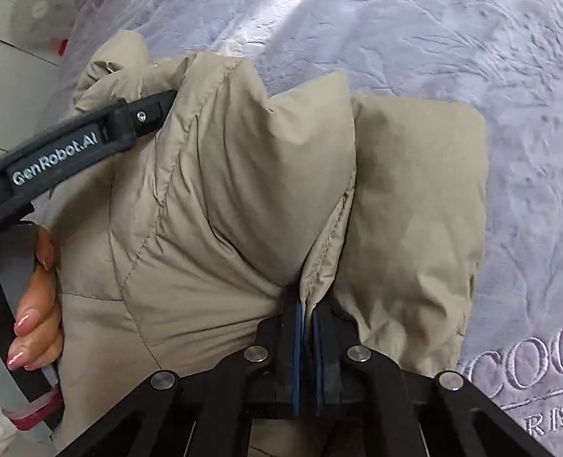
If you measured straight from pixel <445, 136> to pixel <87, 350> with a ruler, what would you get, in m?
0.181
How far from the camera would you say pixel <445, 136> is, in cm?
8.4
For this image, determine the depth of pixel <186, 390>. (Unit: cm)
6.6
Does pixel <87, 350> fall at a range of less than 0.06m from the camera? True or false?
False
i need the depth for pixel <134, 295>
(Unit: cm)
11.2
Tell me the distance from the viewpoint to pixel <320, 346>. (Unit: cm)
7.8
